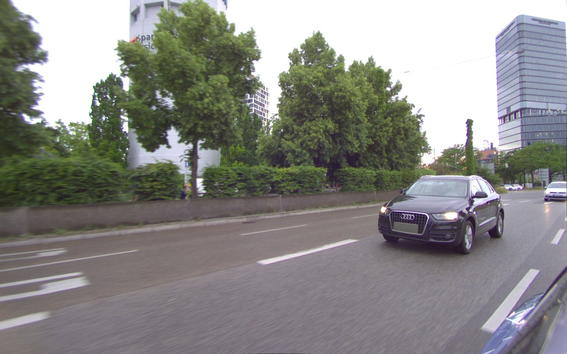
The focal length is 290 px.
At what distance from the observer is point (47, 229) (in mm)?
8773

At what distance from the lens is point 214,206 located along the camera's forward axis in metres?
12.6

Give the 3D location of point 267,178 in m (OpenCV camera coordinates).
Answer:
(-0.68, 0.28, 15.87)

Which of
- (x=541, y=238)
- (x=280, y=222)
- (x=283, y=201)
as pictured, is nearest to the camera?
(x=541, y=238)

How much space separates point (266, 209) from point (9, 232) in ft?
30.7

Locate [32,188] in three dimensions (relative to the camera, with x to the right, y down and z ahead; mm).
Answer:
(-7672, 430, 9084)

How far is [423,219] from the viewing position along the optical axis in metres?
5.94

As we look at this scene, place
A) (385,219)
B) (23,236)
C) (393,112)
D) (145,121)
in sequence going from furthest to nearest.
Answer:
1. (393,112)
2. (145,121)
3. (23,236)
4. (385,219)

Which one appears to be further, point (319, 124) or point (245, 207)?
point (319, 124)

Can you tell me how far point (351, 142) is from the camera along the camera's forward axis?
21.1m

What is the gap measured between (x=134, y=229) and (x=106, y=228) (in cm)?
85

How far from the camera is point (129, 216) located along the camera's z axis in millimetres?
10324

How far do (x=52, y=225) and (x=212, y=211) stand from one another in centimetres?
542

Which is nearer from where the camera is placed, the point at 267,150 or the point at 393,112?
the point at 267,150

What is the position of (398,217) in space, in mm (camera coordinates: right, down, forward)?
(2597, 920, 6389)

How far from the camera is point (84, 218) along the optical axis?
944 centimetres

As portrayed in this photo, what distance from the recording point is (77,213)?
9342mm

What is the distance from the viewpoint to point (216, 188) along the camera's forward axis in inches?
529

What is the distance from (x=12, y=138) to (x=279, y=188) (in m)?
11.6

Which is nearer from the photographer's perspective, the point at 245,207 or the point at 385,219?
the point at 385,219

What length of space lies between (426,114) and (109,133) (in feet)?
136

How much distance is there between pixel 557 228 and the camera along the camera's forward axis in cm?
884

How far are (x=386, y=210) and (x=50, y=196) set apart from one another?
10.2m
